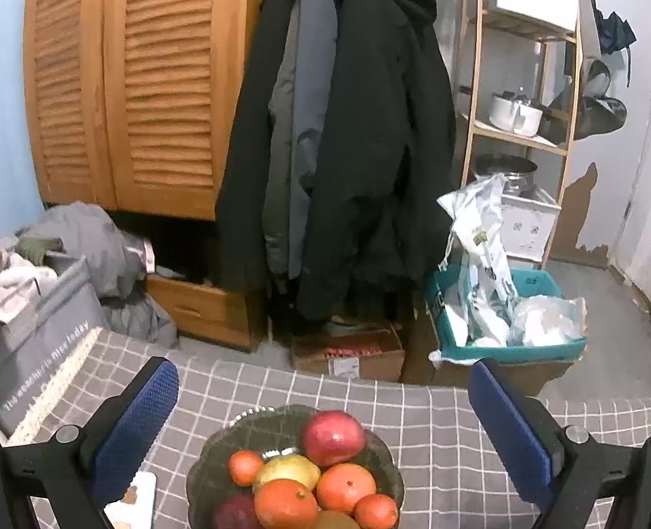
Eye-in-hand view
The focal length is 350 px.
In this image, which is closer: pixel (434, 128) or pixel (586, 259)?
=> pixel (434, 128)
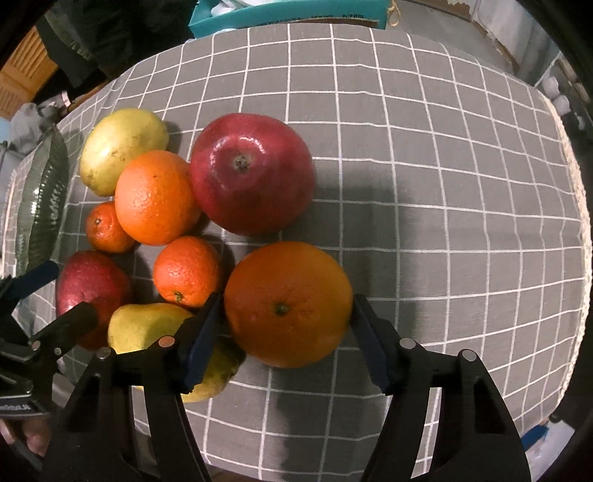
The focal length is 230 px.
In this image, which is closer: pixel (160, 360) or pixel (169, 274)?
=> pixel (160, 360)
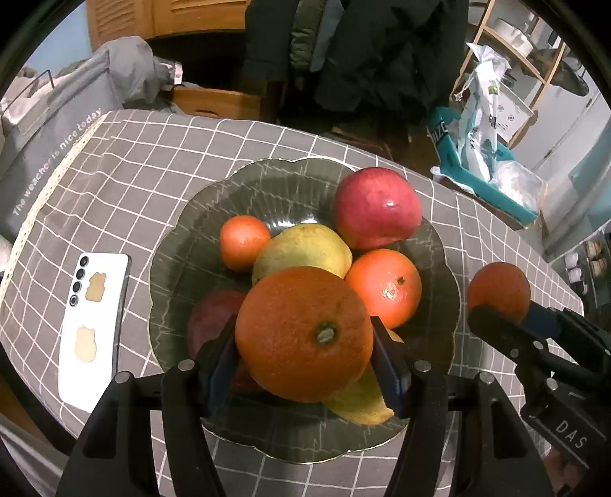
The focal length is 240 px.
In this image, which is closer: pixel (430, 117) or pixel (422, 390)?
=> pixel (422, 390)
